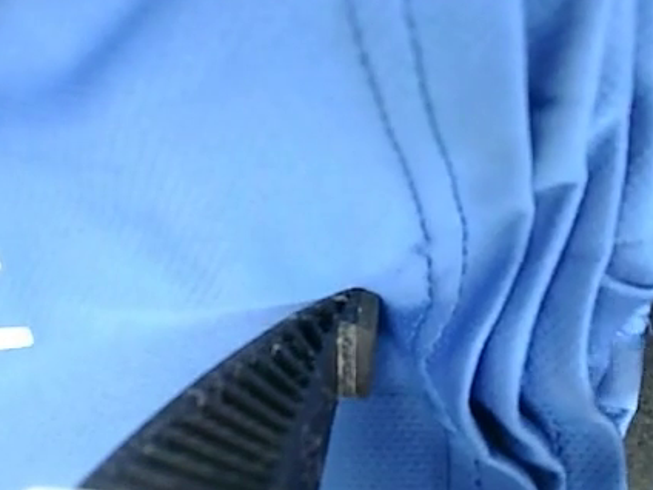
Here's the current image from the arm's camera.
<question>please estimate depth for the spot at x=262, y=367
(in mm)</question>
<answer>105</answer>
<question>please estimate depth for the spot at x=217, y=469
(in mm)</question>
<answer>90</answer>
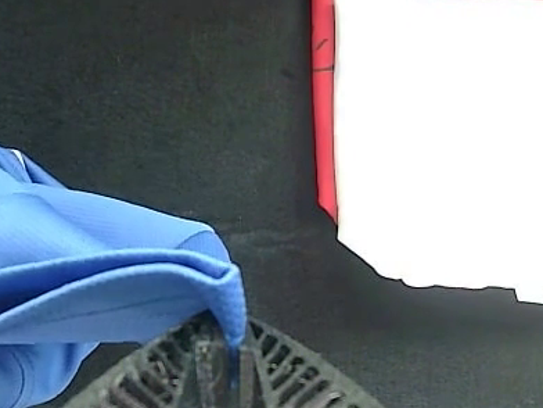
<question>please estimate depth for the spot at x=234, y=129
(in mm)</question>
<answer>321</answer>
<question>please estimate depth for the folded white shirt at x=506, y=142
(in mm)</question>
<answer>302</answer>
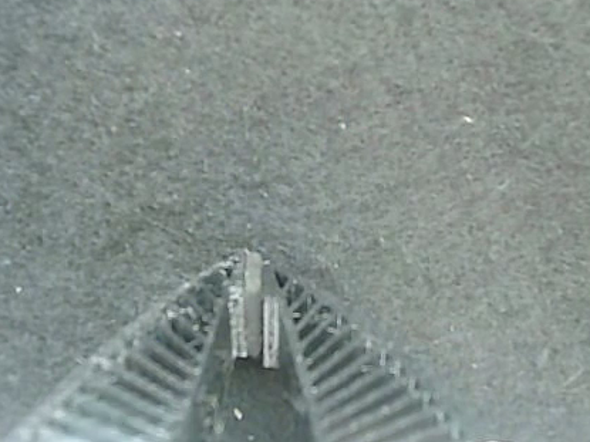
<question>please estimate depth for the spot at x=583, y=87
(in mm)</question>
<answer>118</answer>
<question>please estimate depth for the black bench at x=435, y=56
(in mm)</question>
<answer>117</answer>
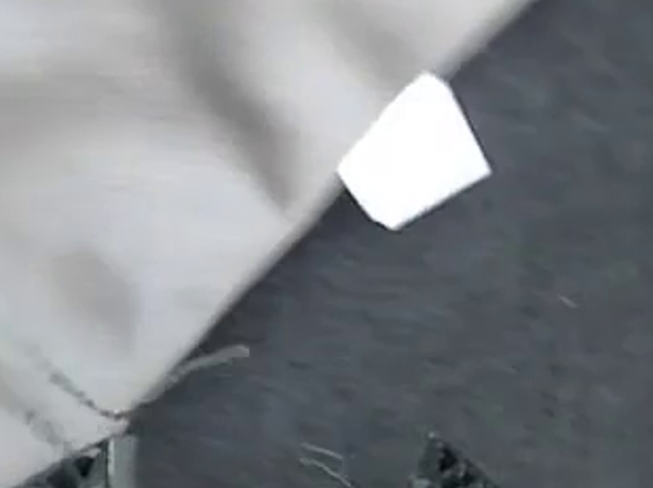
<question>please estimate depth for the white tag at x=417, y=157
(in mm)</question>
<answer>181</answer>
<question>please estimate depth for the spot at x=45, y=258
(in mm)</question>
<answer>166</answer>
